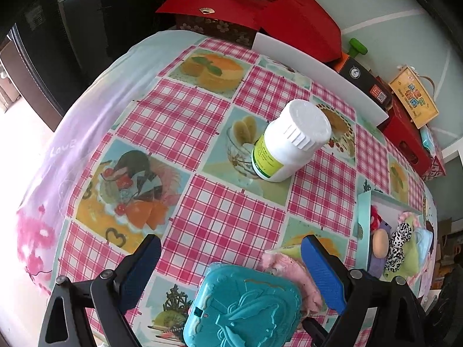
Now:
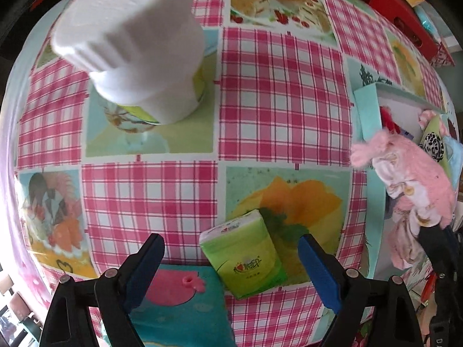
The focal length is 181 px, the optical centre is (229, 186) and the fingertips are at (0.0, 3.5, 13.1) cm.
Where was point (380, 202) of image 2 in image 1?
[363, 264]
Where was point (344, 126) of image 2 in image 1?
[348, 214]
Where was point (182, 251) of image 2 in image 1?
[245, 260]
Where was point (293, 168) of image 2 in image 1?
[320, 228]
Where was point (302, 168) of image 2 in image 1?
[324, 230]
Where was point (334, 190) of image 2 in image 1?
[337, 248]
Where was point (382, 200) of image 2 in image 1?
[365, 261]
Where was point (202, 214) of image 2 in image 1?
[269, 238]
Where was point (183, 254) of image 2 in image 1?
[245, 263]
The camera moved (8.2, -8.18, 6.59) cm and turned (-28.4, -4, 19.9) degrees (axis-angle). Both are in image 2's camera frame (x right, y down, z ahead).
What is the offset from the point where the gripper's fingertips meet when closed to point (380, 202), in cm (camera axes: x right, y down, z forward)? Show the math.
Match in image 1: (363, 264)
Lens distortion: too large to triangulate
Depth by eye ≈ 13.9 cm
Right of the camera ≈ 15.6 cm
Down from the camera ≈ 1.6 cm
From the fingertips = (right, down, depth) - fingertips = (15.6, 1.6, 13.9) - (0.0, 3.5, 13.1) = (15.6, -1.9, 0.8) cm
Between the fingers? no
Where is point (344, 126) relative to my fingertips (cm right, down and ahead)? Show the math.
Match in image 1: (348, 214)
Lens distortion: too large to triangulate
Depth by eye ≈ 13.6 cm
Right of the camera ≈ 10.5 cm
Down from the camera ≈ -5.5 cm
From the fingertips = (right, down, depth) - fingertips = (10.5, -5.5, 13.6) - (0.0, 3.5, 13.1) = (10.5, -9.0, 0.5) cm
Between the fingers? no
